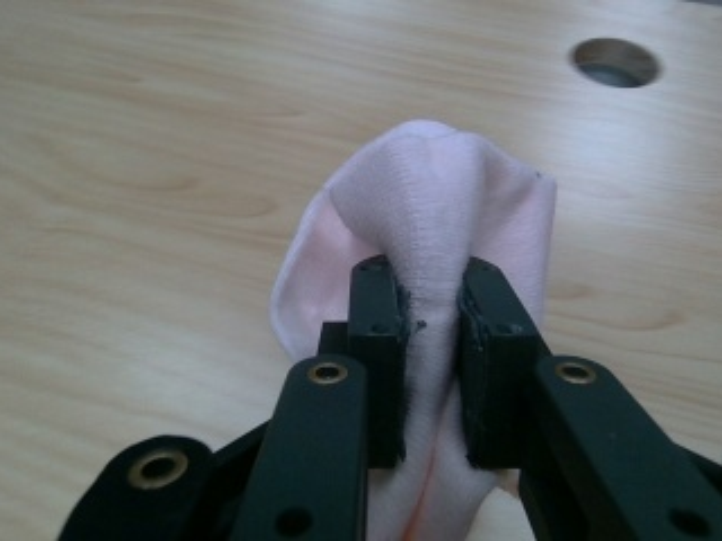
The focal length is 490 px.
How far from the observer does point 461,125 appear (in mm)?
244

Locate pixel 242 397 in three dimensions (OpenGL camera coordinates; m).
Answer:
(-0.040, -0.043, -0.168)

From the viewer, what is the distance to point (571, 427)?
0.059 meters

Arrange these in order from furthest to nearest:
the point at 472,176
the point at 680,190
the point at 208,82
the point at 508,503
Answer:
the point at 208,82, the point at 680,190, the point at 508,503, the point at 472,176

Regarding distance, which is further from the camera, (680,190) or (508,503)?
(680,190)

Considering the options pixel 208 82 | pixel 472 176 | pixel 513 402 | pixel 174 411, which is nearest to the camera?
pixel 513 402

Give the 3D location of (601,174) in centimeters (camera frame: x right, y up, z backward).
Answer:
(11.0, 4.4, -21.9)

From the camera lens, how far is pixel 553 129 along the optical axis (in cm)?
23.9

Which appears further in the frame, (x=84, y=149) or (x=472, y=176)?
(x=84, y=149)

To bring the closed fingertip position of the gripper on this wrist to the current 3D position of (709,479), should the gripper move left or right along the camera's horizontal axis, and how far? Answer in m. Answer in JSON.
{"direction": "right", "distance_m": 0.030}

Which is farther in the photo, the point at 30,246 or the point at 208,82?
the point at 208,82

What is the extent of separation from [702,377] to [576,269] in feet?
0.186

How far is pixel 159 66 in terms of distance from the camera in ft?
0.942

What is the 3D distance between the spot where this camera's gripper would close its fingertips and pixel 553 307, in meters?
0.091

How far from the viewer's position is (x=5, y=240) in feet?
0.708

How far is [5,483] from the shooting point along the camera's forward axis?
157 millimetres

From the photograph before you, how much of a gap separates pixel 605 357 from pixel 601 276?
36mm

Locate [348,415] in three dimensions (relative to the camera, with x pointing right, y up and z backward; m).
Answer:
(-0.001, -0.019, -0.064)

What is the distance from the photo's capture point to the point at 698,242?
0.195 metres

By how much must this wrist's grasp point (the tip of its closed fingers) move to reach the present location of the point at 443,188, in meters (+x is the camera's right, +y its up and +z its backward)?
(0.002, 0.023, 0.016)

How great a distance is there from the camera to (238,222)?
21.4 centimetres

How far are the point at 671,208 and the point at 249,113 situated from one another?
0.207 m

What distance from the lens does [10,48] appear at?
1.005 feet

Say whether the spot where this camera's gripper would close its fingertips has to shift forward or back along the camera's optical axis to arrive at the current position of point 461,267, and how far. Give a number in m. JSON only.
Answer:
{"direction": "back", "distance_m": 0.018}

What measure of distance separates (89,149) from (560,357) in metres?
0.250

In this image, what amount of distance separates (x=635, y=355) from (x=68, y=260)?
224mm
